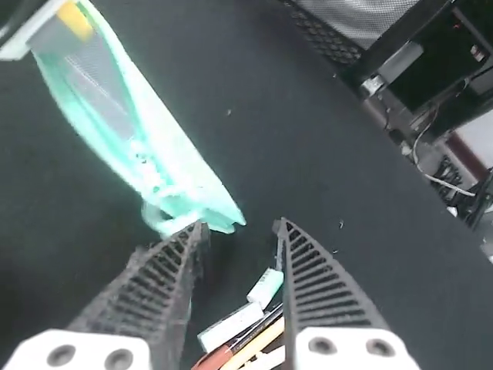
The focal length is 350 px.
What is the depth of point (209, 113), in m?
0.40
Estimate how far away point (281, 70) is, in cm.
46.3
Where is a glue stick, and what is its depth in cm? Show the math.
Position in the image: (266, 287)
Edges: (257, 281), (275, 294)
Size in the image = √((275 - 257)² + (294 - 281)²) = 22 px
Actual size ≈ 2.1 cm
Distance from the camera = focal length · actual size / size in the image = 350 · 2.1 / 22 = 33.4 cm
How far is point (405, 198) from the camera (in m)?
0.45
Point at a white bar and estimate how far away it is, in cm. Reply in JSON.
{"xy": [229, 324], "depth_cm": 31.7}
